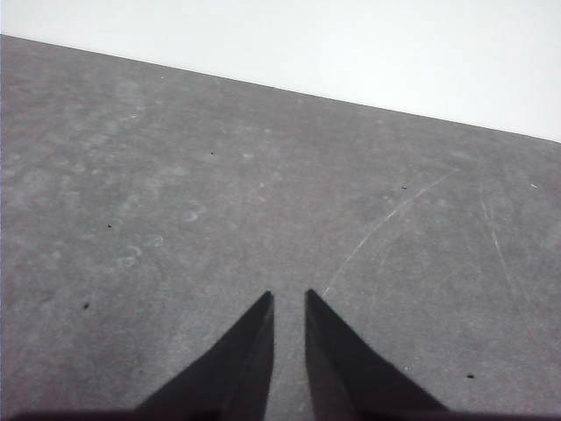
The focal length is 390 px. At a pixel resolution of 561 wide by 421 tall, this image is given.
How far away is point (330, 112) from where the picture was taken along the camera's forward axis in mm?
643

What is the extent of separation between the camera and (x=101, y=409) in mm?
199

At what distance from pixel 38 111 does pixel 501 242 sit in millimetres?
524

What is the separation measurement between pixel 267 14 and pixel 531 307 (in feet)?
1.786

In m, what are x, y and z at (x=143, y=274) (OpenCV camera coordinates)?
(-0.101, 0.046, 0.278)

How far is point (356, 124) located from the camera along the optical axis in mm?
617

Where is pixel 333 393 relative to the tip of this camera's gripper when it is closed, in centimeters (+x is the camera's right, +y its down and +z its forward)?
(0.8, 0.8, -4.1)

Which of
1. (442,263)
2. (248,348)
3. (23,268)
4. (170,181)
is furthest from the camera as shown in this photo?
(170,181)

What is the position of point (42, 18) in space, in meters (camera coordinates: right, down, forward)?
(-0.397, -0.309, 0.639)

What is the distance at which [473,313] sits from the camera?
12.13 inches

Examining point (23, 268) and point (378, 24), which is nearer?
point (23, 268)

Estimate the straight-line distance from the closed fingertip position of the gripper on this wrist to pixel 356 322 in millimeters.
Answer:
170

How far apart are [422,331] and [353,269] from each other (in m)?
0.071

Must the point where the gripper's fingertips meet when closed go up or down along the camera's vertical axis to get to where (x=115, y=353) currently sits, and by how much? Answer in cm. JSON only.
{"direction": "down", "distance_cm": 5.2}

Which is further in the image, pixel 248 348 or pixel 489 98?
pixel 489 98

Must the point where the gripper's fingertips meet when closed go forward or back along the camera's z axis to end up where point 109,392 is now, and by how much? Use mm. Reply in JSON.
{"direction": "forward", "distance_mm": 83}

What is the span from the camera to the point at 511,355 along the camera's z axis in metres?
0.279

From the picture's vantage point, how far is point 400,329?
28.0cm

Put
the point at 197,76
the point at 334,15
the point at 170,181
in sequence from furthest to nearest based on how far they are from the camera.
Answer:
the point at 197,76
the point at 334,15
the point at 170,181

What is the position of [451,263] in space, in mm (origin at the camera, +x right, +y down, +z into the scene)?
(148, 49, 358)

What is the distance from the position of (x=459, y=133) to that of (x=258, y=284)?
1.725ft

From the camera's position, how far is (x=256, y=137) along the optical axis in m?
0.508

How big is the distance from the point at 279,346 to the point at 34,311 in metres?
0.149

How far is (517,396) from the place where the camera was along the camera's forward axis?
9.87 inches

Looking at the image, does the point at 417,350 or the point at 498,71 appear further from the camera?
the point at 498,71

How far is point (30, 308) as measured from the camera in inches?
9.38

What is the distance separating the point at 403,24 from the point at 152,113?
415 mm
